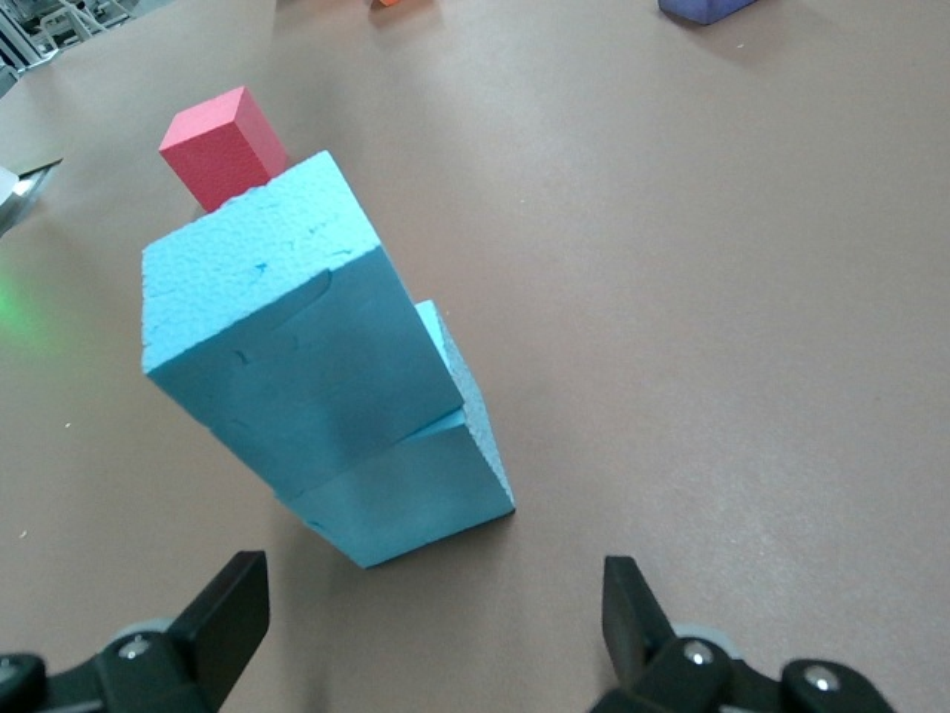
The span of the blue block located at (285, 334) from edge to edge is 59 mm.
